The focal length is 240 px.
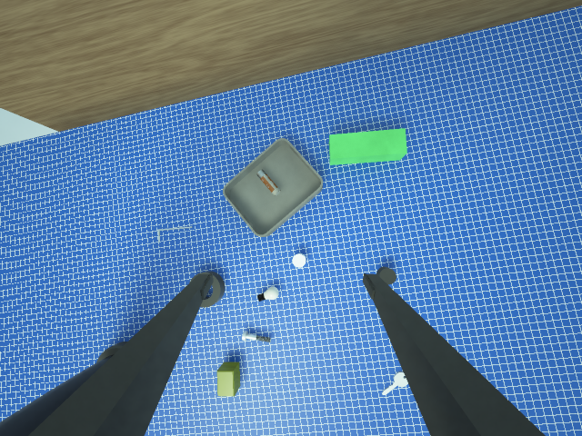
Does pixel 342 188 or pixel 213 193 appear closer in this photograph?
pixel 342 188

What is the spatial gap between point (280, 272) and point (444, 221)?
279 millimetres

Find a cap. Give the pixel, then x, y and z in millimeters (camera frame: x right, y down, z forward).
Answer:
[299,260], at (14, 69, 391)

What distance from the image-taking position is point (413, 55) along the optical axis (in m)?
0.41

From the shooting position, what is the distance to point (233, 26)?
0.52 meters

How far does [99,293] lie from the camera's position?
1.480 ft

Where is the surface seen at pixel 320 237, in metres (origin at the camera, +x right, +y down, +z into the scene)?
(0.050, 0.033, 0.408)

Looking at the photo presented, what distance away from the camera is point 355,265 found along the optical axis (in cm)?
39.6

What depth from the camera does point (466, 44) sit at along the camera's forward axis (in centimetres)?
40.4

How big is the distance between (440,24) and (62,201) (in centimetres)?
95.3

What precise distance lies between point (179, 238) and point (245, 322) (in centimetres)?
19.2

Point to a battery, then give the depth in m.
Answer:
(268,183), 0.409 m

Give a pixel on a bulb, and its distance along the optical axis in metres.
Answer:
(268, 294), 0.391 metres

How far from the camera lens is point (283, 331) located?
0.40m

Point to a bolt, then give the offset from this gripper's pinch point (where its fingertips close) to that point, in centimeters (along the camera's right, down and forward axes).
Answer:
[255,337], offset (-5.7, 15.9, 24.3)

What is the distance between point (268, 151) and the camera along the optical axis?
1.357 feet

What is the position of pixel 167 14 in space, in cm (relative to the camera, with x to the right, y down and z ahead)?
(-24.1, -40.0, 47.1)

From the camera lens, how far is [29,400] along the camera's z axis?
451 millimetres

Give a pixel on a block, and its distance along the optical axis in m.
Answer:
(367, 146), 0.377 m

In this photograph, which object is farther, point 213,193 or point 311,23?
point 311,23

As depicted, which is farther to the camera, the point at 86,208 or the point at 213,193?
the point at 86,208

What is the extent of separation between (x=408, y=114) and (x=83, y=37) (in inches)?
25.91
